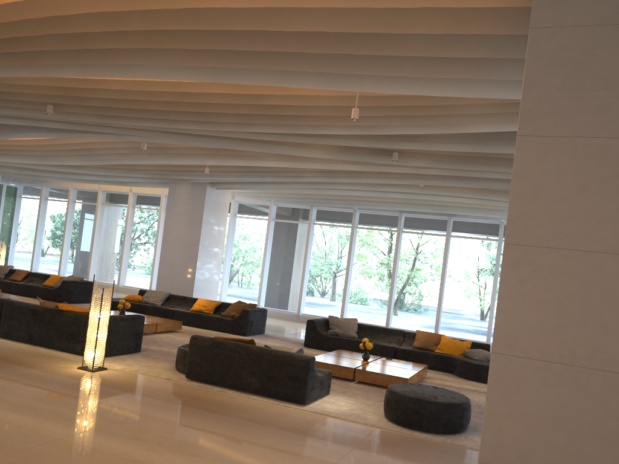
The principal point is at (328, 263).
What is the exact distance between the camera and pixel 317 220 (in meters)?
16.3

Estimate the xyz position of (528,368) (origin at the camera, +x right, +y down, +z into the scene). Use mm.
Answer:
(1114, 588, 2976)

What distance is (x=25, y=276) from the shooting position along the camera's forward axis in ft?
47.5

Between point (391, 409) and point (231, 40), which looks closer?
point (231, 40)

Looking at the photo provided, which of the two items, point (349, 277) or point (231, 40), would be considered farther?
point (349, 277)

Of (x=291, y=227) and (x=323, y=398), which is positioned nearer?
(x=323, y=398)

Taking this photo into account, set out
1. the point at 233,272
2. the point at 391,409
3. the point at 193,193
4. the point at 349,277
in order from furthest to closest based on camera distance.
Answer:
the point at 233,272 > the point at 349,277 > the point at 193,193 > the point at 391,409

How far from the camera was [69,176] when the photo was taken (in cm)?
1665

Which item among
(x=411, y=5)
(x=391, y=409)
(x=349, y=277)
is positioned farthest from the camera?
(x=349, y=277)

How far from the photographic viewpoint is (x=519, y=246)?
9.95 ft

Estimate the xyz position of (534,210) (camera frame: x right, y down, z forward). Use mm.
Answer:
(1162, -295, 3014)

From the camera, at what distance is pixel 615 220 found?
113 inches

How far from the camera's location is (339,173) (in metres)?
11.1

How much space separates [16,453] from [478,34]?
508cm

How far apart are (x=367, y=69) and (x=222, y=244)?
1106 centimetres

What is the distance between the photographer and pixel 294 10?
4929 millimetres

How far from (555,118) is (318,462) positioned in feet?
10.4

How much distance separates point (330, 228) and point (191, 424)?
11.5 m

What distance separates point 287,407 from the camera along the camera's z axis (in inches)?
241

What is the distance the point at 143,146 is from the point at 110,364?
4888mm

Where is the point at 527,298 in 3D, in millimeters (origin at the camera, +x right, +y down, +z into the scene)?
(1116, 197, 3000)

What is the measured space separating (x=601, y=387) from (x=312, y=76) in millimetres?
4200

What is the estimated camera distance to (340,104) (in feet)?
22.8
